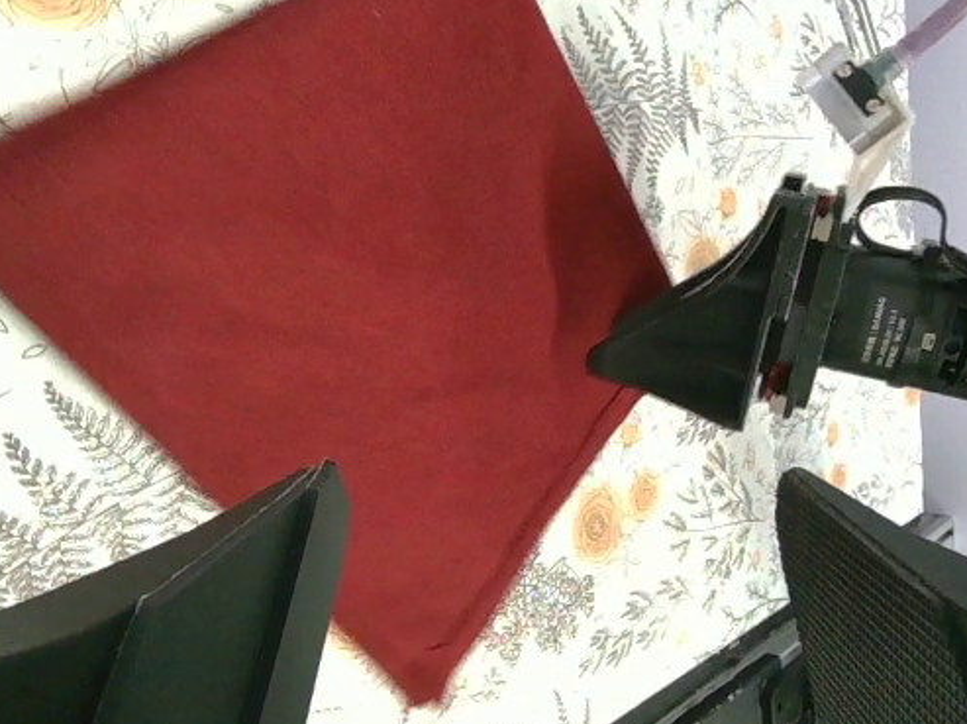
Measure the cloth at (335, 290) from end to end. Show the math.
Real size: about 25.5 cm
Opposite edges: (203, 39), (500, 604)
Apparent size = sqrt((500 - 203)^2 + (604 - 39)^2) = 638 px
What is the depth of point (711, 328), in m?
0.362
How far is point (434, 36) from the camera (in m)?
0.341
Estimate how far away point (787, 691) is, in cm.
57.7
